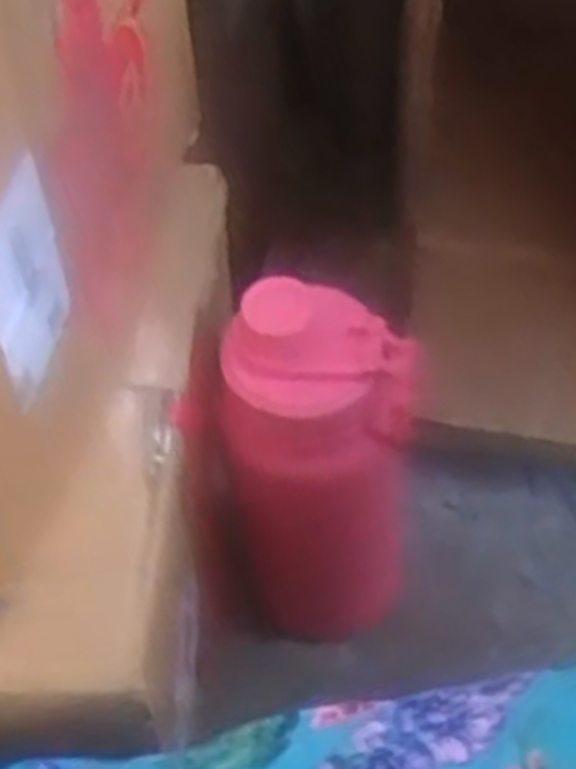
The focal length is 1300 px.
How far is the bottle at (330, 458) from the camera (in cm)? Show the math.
Edge pixels: (316, 283), (316, 640)
Physical span ≈ 16.9 cm
Apparent span = 640 - 283 = 357 px
Distance from the camera = focal length × physical span / apparent span = 1300 × 16.9 / 357 = 61.5 cm
